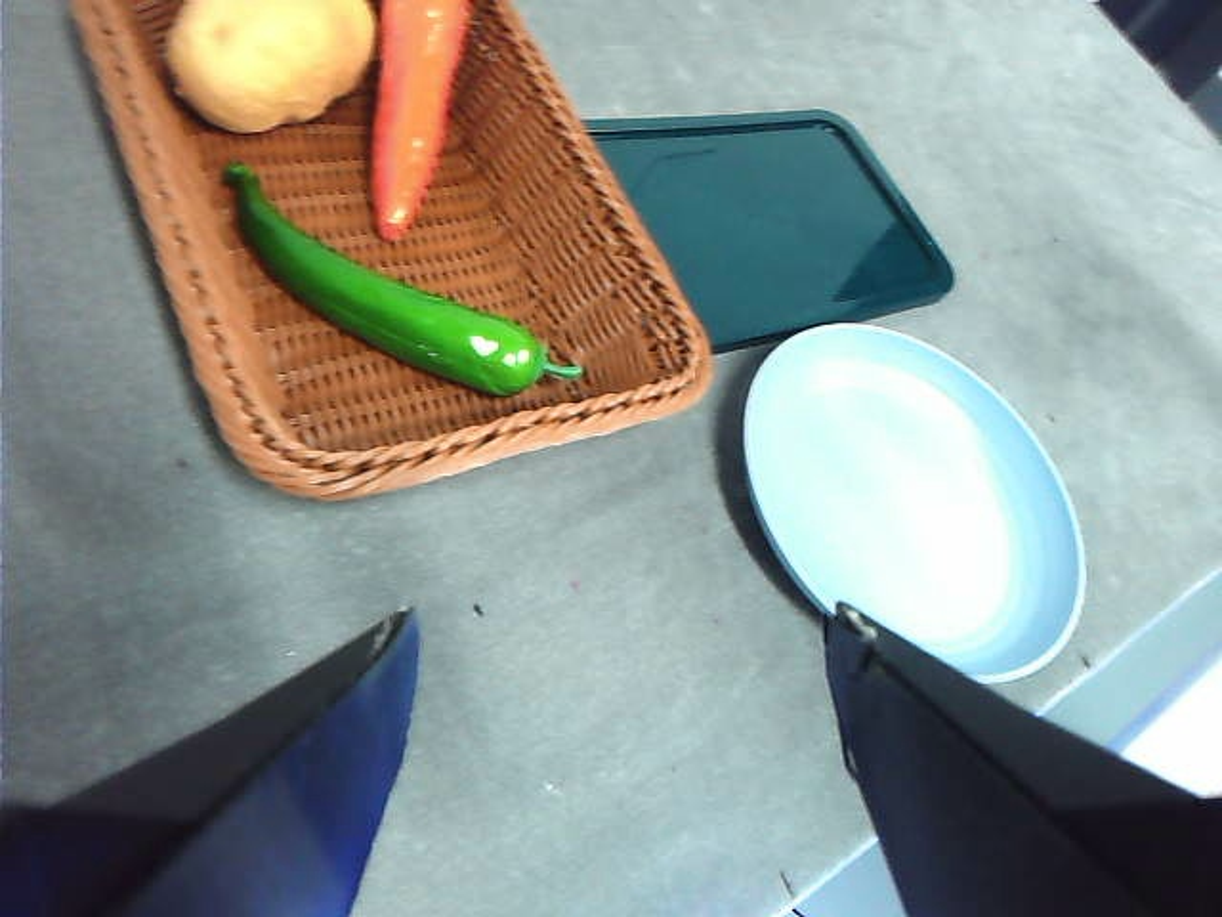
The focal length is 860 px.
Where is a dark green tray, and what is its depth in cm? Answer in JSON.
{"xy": [764, 218], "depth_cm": 53.5}
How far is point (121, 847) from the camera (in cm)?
6.5
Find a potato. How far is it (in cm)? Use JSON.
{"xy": [270, 50], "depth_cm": 36.8}
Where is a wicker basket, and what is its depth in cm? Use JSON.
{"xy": [174, 251], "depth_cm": 29.9}
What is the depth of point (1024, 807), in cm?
8.0
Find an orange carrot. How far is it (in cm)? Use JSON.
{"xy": [415, 98], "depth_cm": 40.0}
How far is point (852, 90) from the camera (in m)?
0.66
